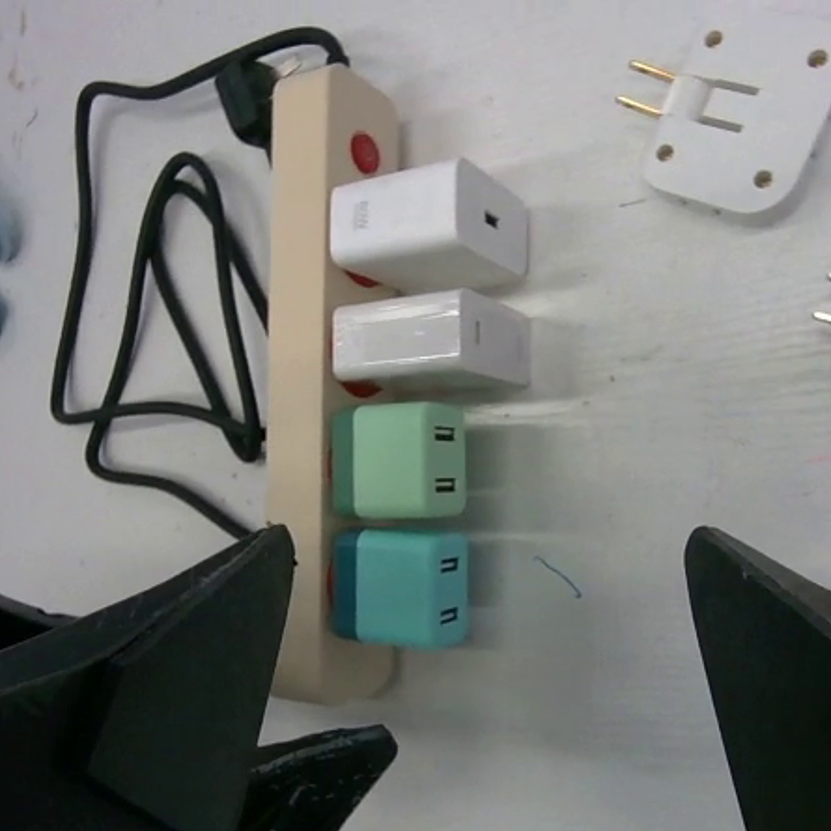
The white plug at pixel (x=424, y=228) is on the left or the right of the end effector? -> left
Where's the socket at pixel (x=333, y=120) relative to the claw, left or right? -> left
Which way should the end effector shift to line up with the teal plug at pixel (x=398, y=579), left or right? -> left
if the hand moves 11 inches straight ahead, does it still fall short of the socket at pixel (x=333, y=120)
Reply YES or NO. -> NO
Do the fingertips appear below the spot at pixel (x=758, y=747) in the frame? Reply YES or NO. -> NO
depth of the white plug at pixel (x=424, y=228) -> 9.8 inches
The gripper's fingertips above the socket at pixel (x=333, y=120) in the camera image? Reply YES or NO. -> NO
